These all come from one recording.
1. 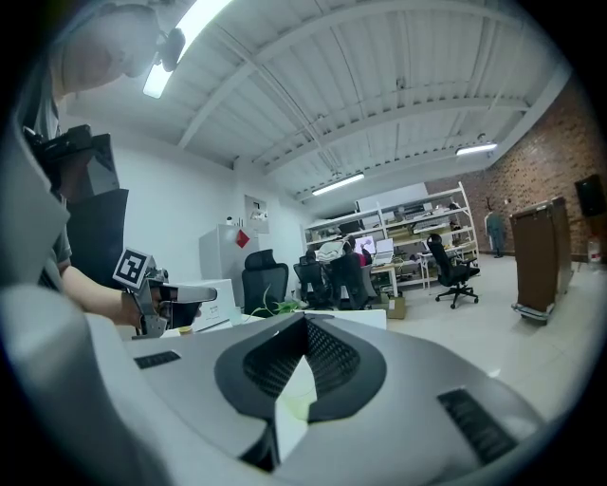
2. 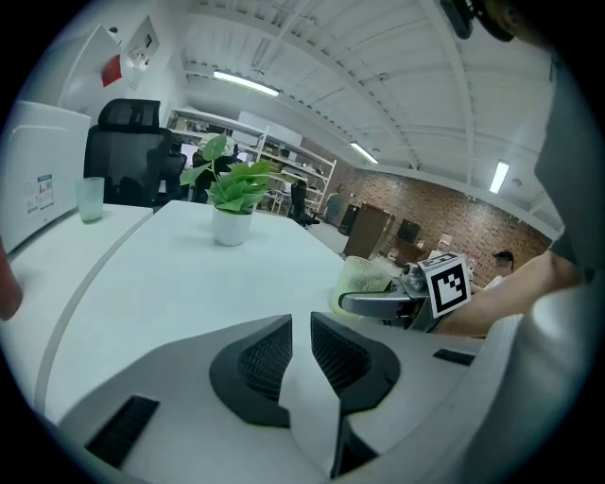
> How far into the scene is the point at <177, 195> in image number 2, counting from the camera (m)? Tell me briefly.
1.57 m or so.
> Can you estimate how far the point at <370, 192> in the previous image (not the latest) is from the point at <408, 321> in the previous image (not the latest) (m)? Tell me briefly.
Roughly 3.16 m in a straight line.
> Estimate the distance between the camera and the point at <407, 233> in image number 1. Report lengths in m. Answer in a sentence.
The camera is 2.55 m from the point at <407, 233> in image number 1.
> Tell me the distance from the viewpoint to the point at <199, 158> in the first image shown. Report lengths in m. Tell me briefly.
1.67 m from the camera.
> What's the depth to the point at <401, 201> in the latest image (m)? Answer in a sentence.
The point at <401, 201> in the latest image sits about 3.61 m away.
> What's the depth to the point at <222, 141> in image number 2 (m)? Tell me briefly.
Roughly 0.22 m.
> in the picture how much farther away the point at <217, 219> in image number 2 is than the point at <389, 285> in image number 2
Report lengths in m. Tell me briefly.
Roughly 0.07 m.
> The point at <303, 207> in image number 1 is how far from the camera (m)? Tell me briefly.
4.27 m, roughly.
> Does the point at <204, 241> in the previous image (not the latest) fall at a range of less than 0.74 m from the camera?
No.
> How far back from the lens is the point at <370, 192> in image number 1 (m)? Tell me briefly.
It's roughly 3.54 m from the lens.
